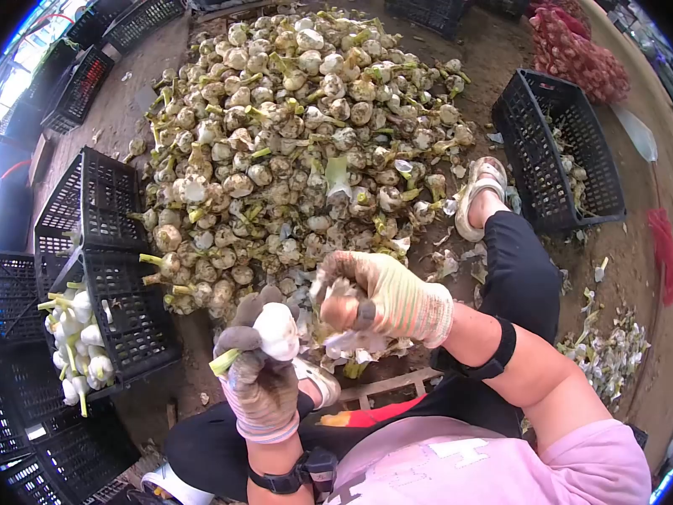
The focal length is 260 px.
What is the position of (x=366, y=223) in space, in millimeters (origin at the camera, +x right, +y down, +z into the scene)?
(69, -68, 600)

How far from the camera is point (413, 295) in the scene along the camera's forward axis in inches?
8.30

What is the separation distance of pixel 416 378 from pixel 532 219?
1.848 ft

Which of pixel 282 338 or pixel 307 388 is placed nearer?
pixel 282 338

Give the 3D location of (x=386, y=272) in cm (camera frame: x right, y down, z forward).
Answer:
(4.2, 1.7, 21.7)

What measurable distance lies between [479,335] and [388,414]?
0.997 ft

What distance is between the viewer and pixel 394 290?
0.690ft

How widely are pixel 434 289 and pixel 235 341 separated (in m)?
0.18

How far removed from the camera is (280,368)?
0.24 meters

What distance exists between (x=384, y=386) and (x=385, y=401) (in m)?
0.07

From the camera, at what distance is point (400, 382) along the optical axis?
0.55 meters

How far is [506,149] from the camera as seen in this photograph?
624 millimetres

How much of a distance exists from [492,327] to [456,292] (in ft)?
1.39

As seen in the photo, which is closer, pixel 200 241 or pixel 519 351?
pixel 519 351

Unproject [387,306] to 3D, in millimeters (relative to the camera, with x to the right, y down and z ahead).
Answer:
(41, 44, 205)

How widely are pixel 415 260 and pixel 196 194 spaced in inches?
20.32

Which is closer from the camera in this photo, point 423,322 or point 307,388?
point 423,322

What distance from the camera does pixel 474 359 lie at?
0.22m

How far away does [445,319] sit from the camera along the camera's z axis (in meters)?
0.21

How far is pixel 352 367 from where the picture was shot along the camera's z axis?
585 millimetres

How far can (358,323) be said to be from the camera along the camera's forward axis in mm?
194
